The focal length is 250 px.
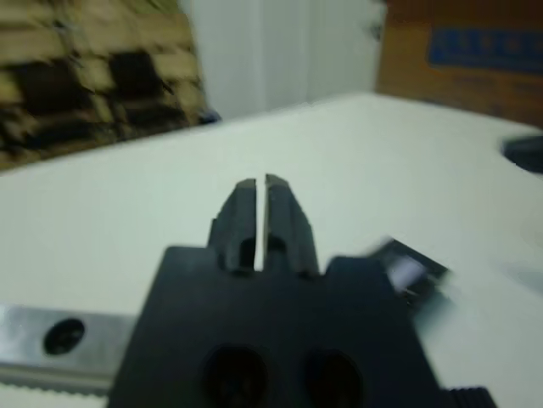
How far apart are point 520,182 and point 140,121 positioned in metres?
2.312

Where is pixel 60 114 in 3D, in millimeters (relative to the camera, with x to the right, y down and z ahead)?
(-1532, -712, 1940)

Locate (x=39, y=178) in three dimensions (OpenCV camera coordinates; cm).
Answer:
(-39.1, -4.8, 44.6)

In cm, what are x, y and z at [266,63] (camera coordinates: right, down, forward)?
(10.9, -151.0, 266.3)

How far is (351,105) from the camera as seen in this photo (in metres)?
0.775

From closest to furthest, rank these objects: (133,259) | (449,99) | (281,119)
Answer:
(133,259) < (281,119) < (449,99)

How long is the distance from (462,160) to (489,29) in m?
1.215

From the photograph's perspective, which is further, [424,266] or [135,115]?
[135,115]

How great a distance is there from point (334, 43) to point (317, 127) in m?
2.328

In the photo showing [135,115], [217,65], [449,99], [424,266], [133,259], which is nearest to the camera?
[424,266]

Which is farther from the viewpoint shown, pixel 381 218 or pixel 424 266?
pixel 381 218

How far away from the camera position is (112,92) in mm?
2055

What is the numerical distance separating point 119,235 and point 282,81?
2899mm

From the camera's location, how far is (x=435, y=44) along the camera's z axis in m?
1.308

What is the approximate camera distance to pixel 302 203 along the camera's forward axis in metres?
0.330

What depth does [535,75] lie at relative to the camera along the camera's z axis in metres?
0.999

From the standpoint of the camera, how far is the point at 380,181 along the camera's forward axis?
370 mm

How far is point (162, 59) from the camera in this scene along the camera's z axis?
2.398 meters

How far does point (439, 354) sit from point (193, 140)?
54.9cm

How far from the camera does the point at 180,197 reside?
36.3 cm

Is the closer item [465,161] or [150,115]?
[465,161]

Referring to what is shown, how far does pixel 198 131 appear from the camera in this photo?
63.4 cm

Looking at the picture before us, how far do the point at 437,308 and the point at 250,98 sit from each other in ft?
9.575
